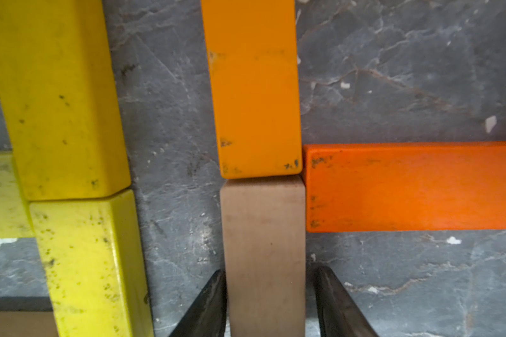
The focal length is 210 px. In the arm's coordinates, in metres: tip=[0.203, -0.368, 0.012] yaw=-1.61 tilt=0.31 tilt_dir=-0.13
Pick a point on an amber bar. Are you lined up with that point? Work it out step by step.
Amber bar: pixel (253, 80)
Going straight down, the gripper lands at: (270, 285)
Error right in the image ≈ -0.006 m
Error up in the image ≈ 0.079 m
Image right, in the arm's axes = (cos(yaw), sin(yaw)) = (cos(-1.61), sin(-1.61)) = (-0.039, -0.999)
Image up, in the arm's axes = (-sin(yaw), cos(yaw)) = (0.999, -0.039)
Move = error right × image right + error up × image up = -0.006 × (-0.039, -0.999) + 0.079 × (0.999, -0.039) = (0.079, 0.003) m
Target = tip + move = (0.203, -0.368) + (0.079, 0.003) = (0.282, -0.365) m
Length of the move = √(0.079² + 0.003²) = 0.079 m
Lined up (within 0.02 m)? 0.079 ≥ 0.02, so no
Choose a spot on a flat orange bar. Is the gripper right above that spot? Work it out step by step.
Flat orange bar: pixel (435, 186)
Going straight down, the gripper lands at: (270, 285)
Error right in the image ≈ 0.056 m
Error up in the image ≈ 0.046 m
Image right, in the arm's axes = (cos(yaw), sin(yaw)) = (cos(-1.61), sin(-1.61)) = (-0.039, -0.999)
Image up, in the arm's axes = (-sin(yaw), cos(yaw)) = (0.999, -0.039)
Move = error right × image right + error up × image up = 0.056 × (-0.039, -0.999) + 0.046 × (0.999, -0.039) = (0.044, -0.058) m
Target = tip + move = (0.203, -0.368) + (0.044, -0.058) = (0.247, -0.426) m
Length of the move = √(0.044² + (-0.058)²) = 0.073 m
Lined up (within 0.02 m)? 0.073 ≥ 0.02, so no
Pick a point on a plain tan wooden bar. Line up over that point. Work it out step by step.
Plain tan wooden bar: pixel (264, 246)
Going straight down, the gripper lands at: (270, 285)
Error right in the image ≈ -0.003 m
Error up in the image ≈ 0.026 m
Image right, in the arm's axes = (cos(yaw), sin(yaw)) = (cos(-1.61), sin(-1.61)) = (-0.039, -0.999)
Image up, in the arm's axes = (-sin(yaw), cos(yaw)) = (0.999, -0.039)
Move = error right × image right + error up × image up = -0.003 × (-0.039, -0.999) + 0.026 × (0.999, -0.039) = (0.026, 0.002) m
Target = tip + move = (0.203, -0.368) + (0.026, 0.002) = (0.229, -0.366) m
Length of the move = √(0.026² + 0.002²) = 0.026 m
Lined up to begin with (within 0.02 m)? 0.026 ≥ 0.02, so no
